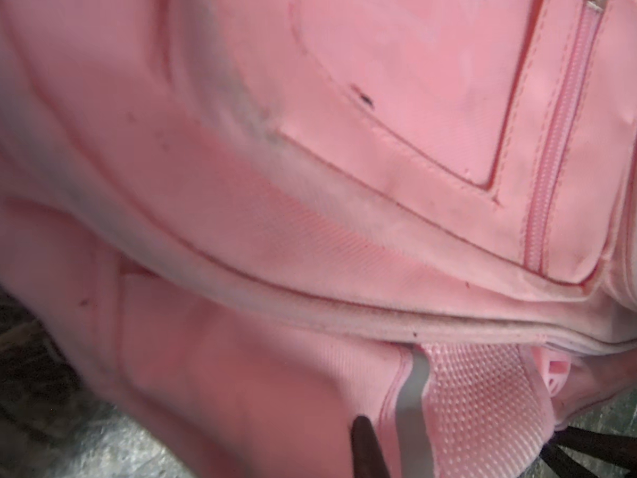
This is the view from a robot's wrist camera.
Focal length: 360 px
The spot at pixel x=395, y=70 and the spot at pixel x=29, y=382: distance (centimeters)? Roughly is fine. Don't use digits.
=> twelve centimetres
What's the range from the camera to the spot at pixel x=395, y=70 (centimeters)? Roughly is fine. Don't use digits.
=> nine centimetres
Depth to the spot at pixel x=345, y=122, please. (Unit: centimeters) Roughly is fine. Don't use digits.
=> nine centimetres
How far back from the lens is the spot at pixel x=416, y=105 (centimeters)? Roughly is fine. Don't use digits.
=> ten centimetres
i need the depth for the spot at pixel x=598, y=108
(Unit: centimeters) Roughly is fine. Don't use digits.
=> fourteen centimetres
